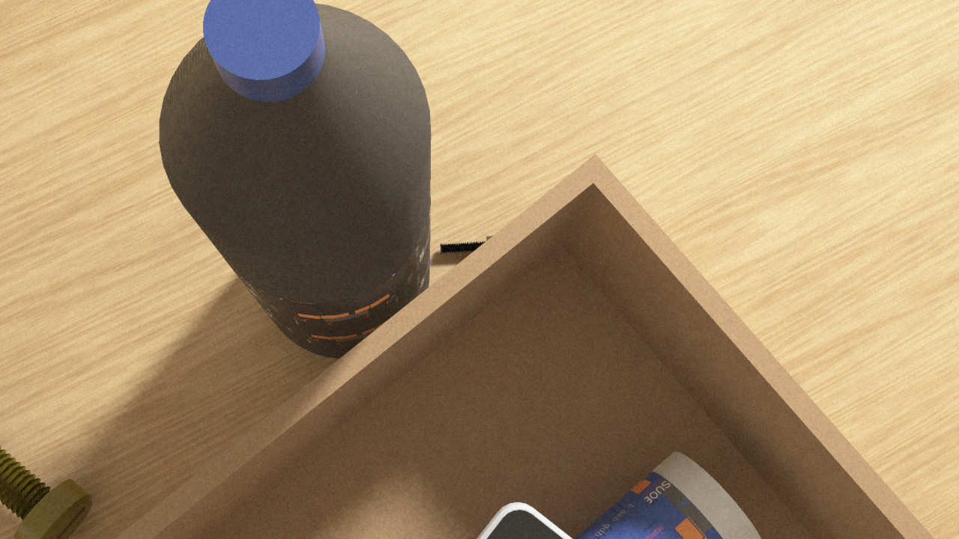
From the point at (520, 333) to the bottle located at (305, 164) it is 11.0 in.
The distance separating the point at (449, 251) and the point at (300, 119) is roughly 11.1 in.
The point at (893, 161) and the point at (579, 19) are 7.4 in apart.
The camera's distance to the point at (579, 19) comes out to 25.0 in.
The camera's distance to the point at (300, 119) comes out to 12.6 in.
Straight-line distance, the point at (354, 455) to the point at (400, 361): 2.9 in.
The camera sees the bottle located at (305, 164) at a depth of 13.1 in.
